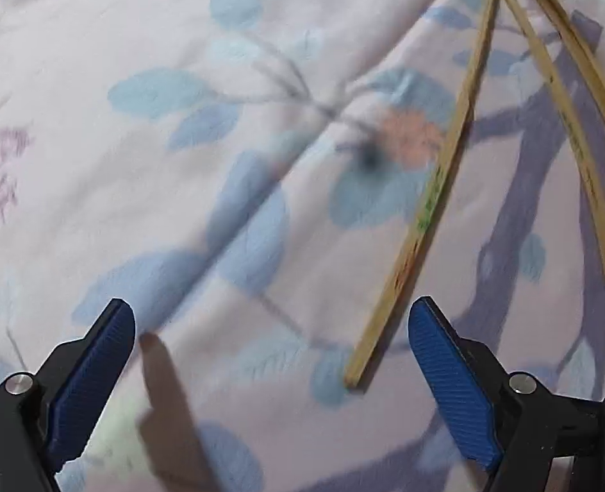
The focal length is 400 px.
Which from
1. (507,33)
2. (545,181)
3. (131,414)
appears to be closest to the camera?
(131,414)

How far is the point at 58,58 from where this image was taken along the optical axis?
0.160m

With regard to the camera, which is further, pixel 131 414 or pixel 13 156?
pixel 13 156

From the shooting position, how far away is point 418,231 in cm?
13.4

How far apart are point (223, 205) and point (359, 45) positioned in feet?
0.310

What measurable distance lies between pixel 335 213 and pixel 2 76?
0.641 feet

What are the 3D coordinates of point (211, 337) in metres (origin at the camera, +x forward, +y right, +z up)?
(0.124, -0.029, -0.030)

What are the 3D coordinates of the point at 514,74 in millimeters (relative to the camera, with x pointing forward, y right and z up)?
(155, 103, 78)

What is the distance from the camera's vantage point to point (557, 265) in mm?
130

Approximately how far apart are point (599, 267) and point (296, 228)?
0.126m

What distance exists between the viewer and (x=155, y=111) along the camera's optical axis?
14.9cm

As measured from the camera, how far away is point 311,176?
140 millimetres

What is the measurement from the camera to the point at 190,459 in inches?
4.40

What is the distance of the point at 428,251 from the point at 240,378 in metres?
0.075

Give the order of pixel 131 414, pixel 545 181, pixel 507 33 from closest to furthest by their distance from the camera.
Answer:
pixel 131 414 < pixel 545 181 < pixel 507 33

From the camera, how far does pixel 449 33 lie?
6.38 inches

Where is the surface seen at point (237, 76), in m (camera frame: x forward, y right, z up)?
(0.154, -0.027, 0.071)

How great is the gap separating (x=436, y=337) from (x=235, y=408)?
0.065 m

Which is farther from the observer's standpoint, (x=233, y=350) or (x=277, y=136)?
(x=277, y=136)

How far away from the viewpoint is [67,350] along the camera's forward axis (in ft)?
0.272

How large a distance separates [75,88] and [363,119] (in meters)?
0.134

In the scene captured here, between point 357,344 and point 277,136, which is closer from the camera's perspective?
point 357,344

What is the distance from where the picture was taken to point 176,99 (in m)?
0.150
